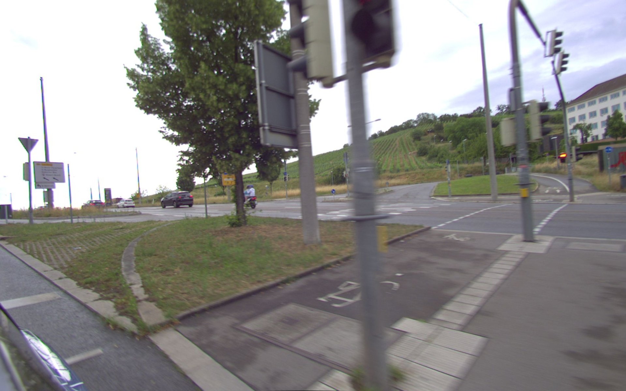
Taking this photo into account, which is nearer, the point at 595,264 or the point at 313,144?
the point at 595,264

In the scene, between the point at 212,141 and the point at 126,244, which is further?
the point at 212,141

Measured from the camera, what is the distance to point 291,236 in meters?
8.70

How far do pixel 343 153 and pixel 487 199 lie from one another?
49.8 ft

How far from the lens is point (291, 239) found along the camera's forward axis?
323 inches

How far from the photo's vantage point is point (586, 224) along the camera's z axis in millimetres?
8988

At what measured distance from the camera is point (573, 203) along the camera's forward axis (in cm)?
1616

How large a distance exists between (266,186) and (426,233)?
68402 mm

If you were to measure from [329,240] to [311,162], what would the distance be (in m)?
1.88

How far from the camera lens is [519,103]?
23.7ft

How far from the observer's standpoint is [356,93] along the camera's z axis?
2332 millimetres

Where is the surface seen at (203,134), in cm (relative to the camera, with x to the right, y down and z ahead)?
(-336, -187, 1045)

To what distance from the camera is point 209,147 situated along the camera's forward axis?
392 inches

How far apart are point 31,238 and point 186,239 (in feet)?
21.4

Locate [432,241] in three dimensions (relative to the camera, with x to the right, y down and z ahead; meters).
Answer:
(2.86, 1.05, 7.48)

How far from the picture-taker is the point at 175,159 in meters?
10.8

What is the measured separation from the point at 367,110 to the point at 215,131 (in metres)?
9.63

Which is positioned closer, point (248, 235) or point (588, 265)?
point (588, 265)

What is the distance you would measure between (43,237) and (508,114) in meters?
14.6

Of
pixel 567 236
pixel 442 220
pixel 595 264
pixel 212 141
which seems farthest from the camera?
pixel 442 220

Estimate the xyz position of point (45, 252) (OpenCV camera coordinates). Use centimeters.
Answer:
(-687, 147, 850)

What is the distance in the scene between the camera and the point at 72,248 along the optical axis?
8953mm

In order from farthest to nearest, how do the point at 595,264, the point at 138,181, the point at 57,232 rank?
the point at 138,181 > the point at 57,232 > the point at 595,264
